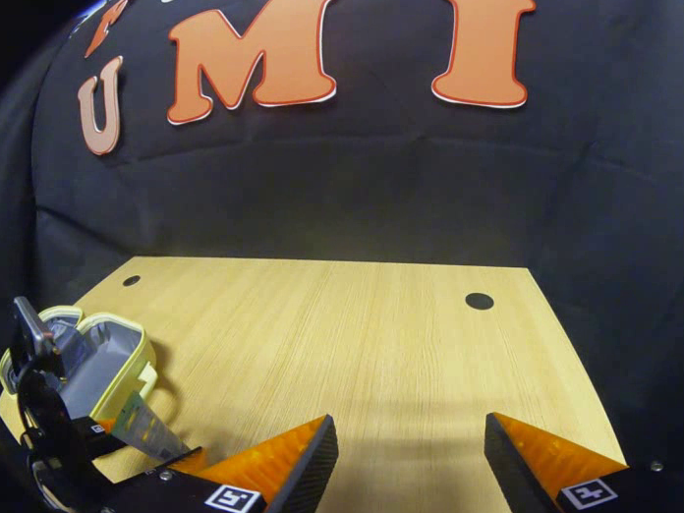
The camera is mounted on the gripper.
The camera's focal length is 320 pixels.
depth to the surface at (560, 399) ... 0.286 m
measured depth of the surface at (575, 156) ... 0.426 m
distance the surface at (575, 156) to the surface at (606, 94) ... 0.161 m
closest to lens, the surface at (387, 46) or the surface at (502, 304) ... The surface at (387, 46)
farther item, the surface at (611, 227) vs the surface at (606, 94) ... The surface at (611, 227)
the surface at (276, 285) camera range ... 0.617 m
